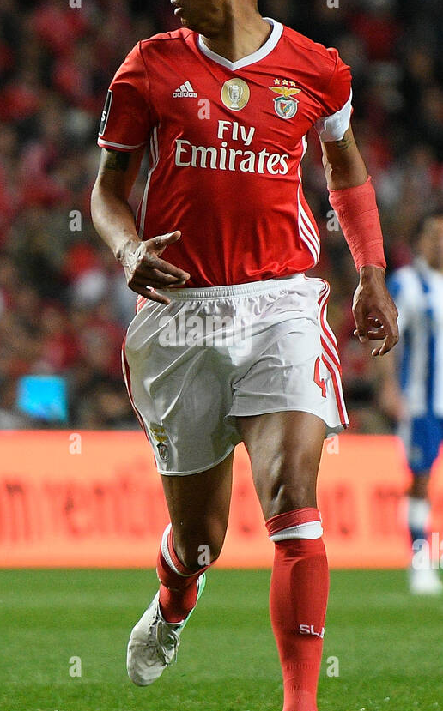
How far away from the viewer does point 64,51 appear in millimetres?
33103

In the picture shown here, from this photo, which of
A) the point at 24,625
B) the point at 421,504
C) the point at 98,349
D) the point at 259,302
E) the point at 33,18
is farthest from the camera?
the point at 33,18

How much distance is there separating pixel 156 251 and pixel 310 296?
3.61ft

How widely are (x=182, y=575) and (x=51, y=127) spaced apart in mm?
20612

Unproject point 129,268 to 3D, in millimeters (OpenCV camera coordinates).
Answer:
(-252, -239, 8930)

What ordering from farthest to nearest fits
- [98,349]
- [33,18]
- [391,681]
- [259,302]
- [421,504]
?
[33,18] > [98,349] > [421,504] > [391,681] > [259,302]

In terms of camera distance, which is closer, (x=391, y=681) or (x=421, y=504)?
(x=391, y=681)

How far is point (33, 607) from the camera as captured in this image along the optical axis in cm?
1886

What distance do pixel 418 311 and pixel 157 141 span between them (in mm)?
11315

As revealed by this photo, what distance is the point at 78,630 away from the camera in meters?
16.8

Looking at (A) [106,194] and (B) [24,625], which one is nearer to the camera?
(A) [106,194]

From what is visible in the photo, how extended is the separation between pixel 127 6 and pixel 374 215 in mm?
24562

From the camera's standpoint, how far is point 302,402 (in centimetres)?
930

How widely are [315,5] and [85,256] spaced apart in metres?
6.87

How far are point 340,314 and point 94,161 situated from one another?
3.05 meters

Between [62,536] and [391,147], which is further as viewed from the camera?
[391,147]

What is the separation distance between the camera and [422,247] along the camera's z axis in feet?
68.5

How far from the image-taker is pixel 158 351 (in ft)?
32.0

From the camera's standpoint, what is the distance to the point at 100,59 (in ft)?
109

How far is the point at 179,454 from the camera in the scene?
32.2 feet

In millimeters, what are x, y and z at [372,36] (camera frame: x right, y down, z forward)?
(1659, -3518, 36028)

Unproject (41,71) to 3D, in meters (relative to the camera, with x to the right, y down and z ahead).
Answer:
(-1.80, -2.84, 32.66)

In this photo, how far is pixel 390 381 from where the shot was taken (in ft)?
70.0
